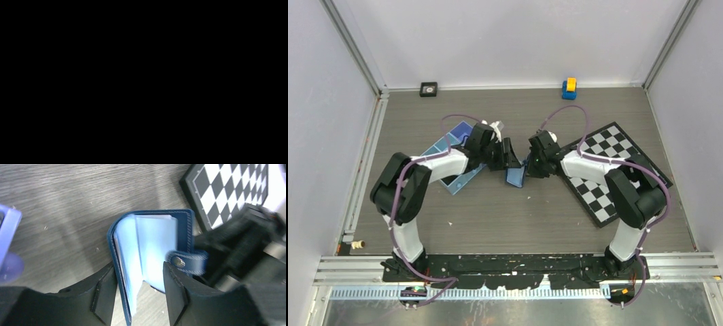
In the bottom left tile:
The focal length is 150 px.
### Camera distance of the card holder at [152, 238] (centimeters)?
~15.9 cm

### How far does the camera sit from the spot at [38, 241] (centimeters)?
~12.8 cm

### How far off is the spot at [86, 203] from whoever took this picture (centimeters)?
~14.6 cm

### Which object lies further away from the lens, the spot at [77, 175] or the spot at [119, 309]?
the spot at [119, 309]

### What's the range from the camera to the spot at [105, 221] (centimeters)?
~16.3 cm

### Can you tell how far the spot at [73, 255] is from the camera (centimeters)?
~15.0 cm

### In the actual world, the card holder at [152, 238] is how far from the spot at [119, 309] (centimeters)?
~11.6 cm

